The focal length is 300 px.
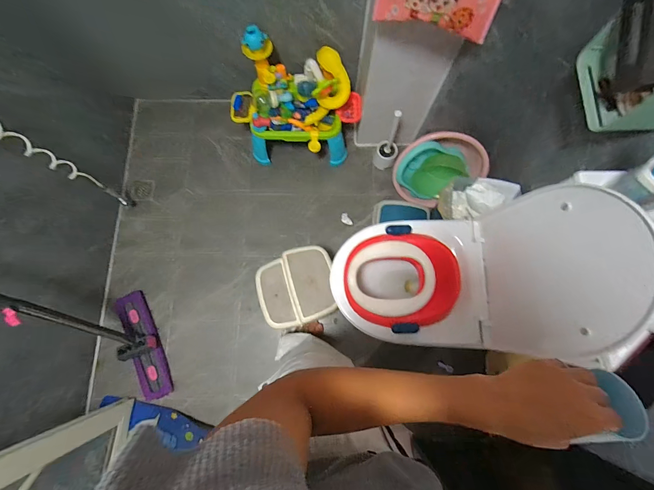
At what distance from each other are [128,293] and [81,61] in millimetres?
876

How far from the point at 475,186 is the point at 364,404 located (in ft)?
3.236

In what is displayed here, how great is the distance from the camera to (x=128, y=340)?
3.792 feet

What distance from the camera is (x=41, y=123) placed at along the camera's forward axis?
3.247 feet

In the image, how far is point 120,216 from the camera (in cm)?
126.3

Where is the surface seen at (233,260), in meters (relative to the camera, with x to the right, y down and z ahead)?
(-0.404, 0.067, 1.320)

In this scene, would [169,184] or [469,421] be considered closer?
[469,421]

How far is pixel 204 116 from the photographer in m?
1.375

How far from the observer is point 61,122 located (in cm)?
105.7

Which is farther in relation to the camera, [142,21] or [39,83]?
[142,21]

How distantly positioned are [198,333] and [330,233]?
681 mm

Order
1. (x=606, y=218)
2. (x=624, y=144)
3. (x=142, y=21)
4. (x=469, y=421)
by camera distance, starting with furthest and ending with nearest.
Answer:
(x=142, y=21)
(x=624, y=144)
(x=606, y=218)
(x=469, y=421)

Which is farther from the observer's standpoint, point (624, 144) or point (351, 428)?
point (624, 144)

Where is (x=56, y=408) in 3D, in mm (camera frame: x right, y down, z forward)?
(-902, 544, 1015)

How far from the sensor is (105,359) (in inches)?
45.38

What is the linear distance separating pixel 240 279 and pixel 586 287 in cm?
112.8

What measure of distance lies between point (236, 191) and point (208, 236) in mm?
238

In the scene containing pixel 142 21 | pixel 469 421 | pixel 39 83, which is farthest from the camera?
pixel 142 21

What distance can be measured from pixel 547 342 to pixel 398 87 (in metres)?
0.963

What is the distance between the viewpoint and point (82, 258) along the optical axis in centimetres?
107.3

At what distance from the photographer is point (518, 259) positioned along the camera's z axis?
0.766 m

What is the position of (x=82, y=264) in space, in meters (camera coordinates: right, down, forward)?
(-0.866, 0.069, 1.079)

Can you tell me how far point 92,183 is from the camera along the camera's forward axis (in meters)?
1.071
